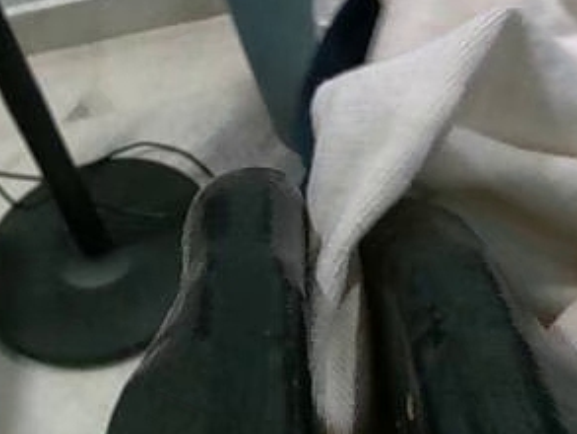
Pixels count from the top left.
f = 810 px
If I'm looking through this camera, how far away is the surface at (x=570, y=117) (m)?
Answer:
It's roughly 0.091 meters from the lens.
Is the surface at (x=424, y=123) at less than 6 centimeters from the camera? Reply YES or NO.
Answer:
NO
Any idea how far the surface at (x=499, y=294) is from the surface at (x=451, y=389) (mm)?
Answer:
Estimated: 11 millimeters.
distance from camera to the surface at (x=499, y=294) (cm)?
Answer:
Somewhere near 6.9 centimeters.
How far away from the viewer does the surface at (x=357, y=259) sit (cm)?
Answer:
I'd estimate 7.9 centimeters.
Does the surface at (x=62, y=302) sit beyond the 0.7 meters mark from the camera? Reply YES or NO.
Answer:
YES
